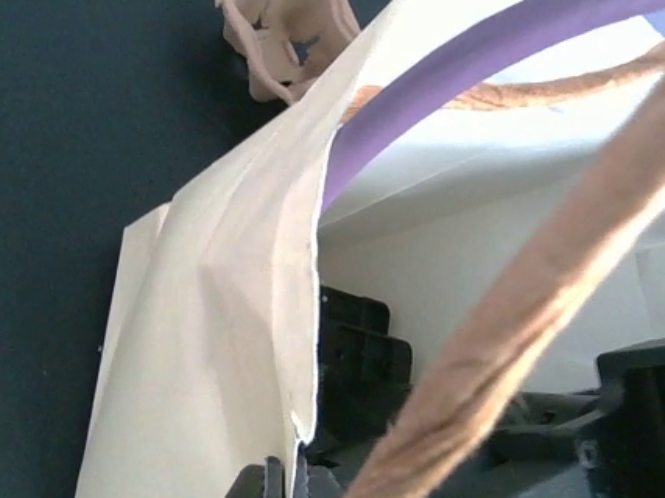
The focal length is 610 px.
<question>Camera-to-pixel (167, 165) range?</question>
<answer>It's roughly 381mm from the lens.</answer>
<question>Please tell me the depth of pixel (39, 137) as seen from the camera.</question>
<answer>I'd estimate 338mm.</answer>
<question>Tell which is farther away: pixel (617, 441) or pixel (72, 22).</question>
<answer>Pixel (72, 22) sits farther back.</answer>
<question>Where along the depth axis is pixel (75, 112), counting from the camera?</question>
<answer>Its depth is about 354mm.</answer>
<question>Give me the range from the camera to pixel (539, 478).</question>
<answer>It's about 134mm away.</answer>
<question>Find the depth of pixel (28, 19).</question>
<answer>Maybe 352mm.</answer>
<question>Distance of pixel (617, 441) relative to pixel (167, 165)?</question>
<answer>Looks like 304mm.</answer>
